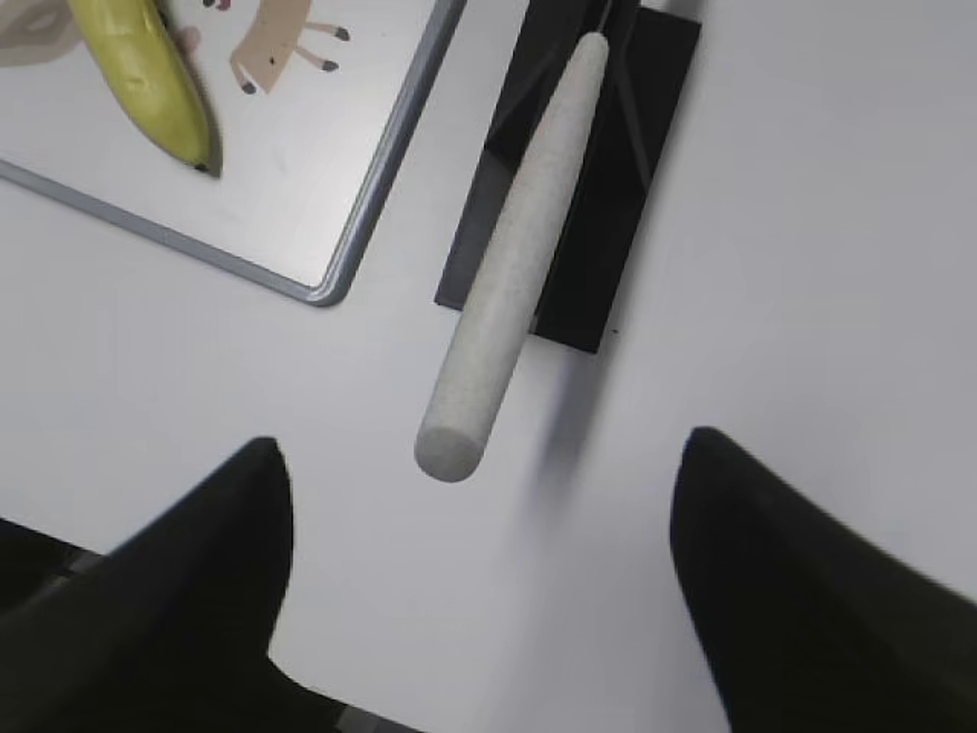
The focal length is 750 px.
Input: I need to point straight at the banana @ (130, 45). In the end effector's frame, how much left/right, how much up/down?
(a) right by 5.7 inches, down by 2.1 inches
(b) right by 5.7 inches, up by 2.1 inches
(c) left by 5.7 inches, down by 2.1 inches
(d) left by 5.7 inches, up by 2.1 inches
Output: (d)
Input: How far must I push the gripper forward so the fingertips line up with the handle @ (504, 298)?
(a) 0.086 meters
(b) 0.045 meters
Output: (a)
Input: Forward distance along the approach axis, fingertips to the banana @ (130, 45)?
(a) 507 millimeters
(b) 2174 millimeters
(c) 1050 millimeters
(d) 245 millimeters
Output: (d)
